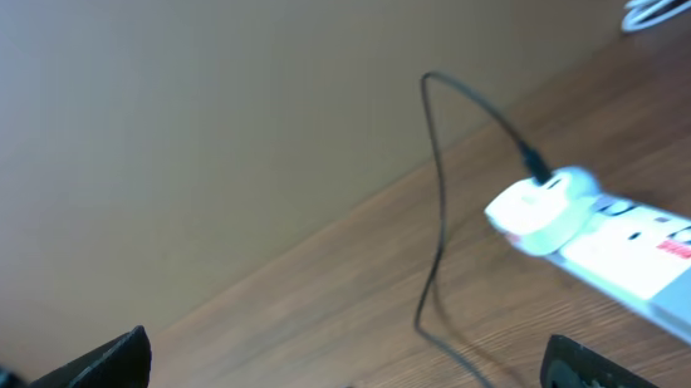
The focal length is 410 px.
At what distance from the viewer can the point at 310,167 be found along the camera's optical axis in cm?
62.8

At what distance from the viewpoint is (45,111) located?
0.59 meters

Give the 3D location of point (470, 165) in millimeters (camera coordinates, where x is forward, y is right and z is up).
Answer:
(524, 161, 37)

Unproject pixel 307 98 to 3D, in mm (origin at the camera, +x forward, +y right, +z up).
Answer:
(581, -54, 135)

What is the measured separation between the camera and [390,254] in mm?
479

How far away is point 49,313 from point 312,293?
584mm

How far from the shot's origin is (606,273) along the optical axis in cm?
25.2

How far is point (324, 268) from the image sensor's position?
0.55m

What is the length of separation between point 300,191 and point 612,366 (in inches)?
23.03

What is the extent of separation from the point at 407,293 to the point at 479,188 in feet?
0.50

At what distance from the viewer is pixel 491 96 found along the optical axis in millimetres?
577

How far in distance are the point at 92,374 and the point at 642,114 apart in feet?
1.53

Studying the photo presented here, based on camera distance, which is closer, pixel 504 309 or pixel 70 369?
pixel 70 369

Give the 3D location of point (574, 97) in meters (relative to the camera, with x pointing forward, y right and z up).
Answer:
(0.490, 0.276, 0.116)

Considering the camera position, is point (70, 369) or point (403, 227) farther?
point (403, 227)

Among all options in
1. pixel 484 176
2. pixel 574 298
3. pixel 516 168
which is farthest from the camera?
pixel 484 176

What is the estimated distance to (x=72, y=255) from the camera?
705 millimetres

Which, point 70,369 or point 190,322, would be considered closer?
point 70,369

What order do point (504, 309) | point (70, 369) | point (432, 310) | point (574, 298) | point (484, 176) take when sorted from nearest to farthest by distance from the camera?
point (70, 369), point (574, 298), point (504, 309), point (432, 310), point (484, 176)

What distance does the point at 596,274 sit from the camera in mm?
260

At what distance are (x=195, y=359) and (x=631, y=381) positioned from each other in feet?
2.04

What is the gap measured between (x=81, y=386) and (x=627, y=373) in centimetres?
9.6

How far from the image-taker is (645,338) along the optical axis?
0.761 ft
